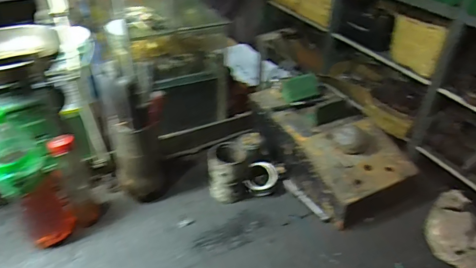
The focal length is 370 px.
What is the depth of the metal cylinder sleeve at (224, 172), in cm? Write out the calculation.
Edge pixels: (225, 142), (225, 204)
True span ≈ 12.6 cm
Apparent span = 204 - 142 = 62 px
Depth = focal length × true span / apparent span = 370 × 12.6 / 62 = 75.2 cm
